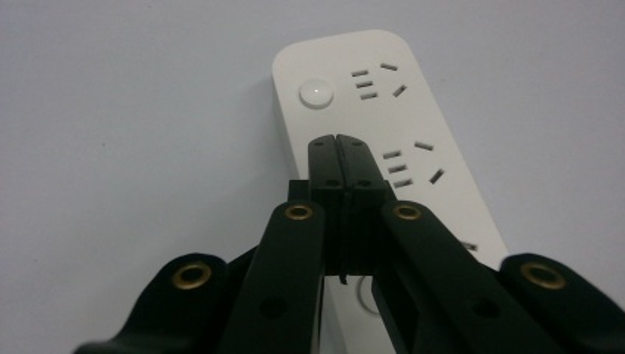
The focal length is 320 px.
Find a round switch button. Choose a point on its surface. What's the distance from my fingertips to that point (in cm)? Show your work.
Where the fingertips would meet: at (326, 163), depth ≈ 10.8 cm
Round switch button: at (316, 92), depth ≈ 14.0 cm
Ahead = object depth − fingertip depth = 14.0 − 10.8 = 3.2 cm
Right of the fingertips ≈ -0.3 cm
Down from the fingertips ≈ -3.3 cm
Distance = √(ahead² + right² + down²) = √(3.2² + (-0.3)² + (-3.3)²) = 4.6 cm
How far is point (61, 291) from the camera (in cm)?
13.6
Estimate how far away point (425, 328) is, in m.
0.057
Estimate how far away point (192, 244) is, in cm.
14.3
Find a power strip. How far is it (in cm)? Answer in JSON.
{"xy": [353, 89], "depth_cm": 14.3}
